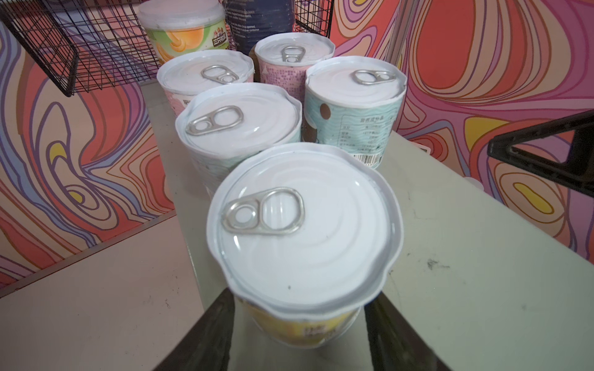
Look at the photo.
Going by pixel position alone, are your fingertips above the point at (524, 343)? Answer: Yes.
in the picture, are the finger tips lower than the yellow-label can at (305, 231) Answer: Yes.
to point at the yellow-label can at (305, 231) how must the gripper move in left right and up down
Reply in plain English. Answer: 3mm to the right and 37mm up.
